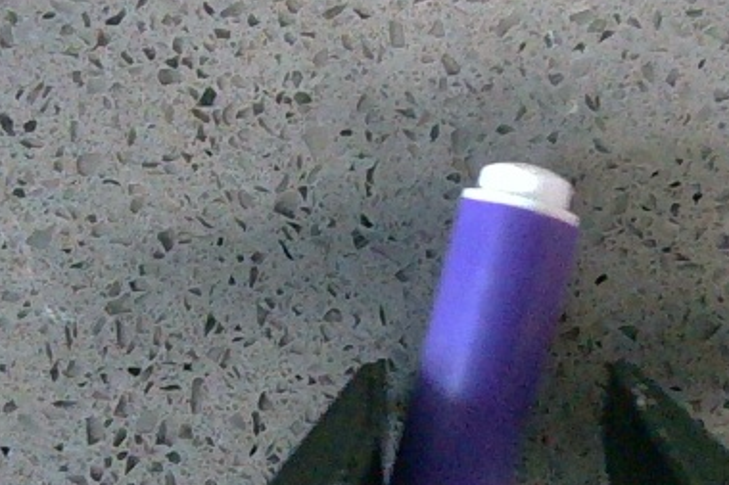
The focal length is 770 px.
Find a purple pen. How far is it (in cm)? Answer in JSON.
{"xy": [515, 232], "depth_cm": 9.2}
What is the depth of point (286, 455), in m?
0.105
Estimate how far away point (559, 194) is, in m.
0.098
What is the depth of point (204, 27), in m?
0.109
